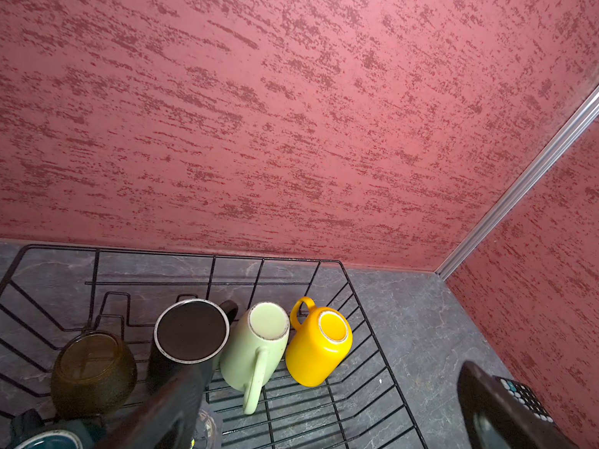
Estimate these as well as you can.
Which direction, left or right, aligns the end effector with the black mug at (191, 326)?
Left.
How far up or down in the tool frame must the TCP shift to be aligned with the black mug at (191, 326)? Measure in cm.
Down by 14.5 centimetres.
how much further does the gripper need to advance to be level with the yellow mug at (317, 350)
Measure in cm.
Approximately 19.6 centimetres.
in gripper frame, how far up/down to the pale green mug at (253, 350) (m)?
Down by 0.187 metres.
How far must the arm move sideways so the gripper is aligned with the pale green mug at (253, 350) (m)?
Left by 0.095 metres.
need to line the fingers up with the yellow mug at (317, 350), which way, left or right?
Left.
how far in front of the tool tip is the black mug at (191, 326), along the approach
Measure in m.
Approximately 0.162 metres.
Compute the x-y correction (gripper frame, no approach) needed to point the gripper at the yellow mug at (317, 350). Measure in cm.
Left by 1.6 centimetres, then down by 22.5 centimetres.
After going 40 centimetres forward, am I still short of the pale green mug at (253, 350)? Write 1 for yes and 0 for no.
0
